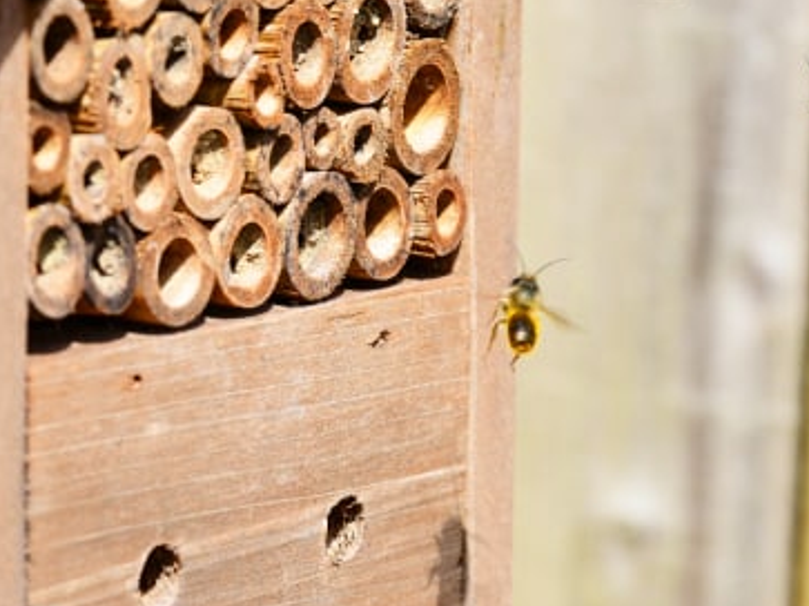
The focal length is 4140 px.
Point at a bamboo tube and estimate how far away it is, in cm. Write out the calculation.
Position in the image: (424, 108)
Edges: (417, 174), (431, 38)
Size in pixels = √((431 - 417)² + (174 - 38)²) = 137 px
Physical size ≈ 1.7 cm
Distance from the camera = focal length · physical size / size in pixels = 4140 · 1.7 / 137 = 51.4 cm
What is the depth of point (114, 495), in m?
0.469
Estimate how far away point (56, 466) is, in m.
0.460
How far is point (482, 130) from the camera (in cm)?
52.2
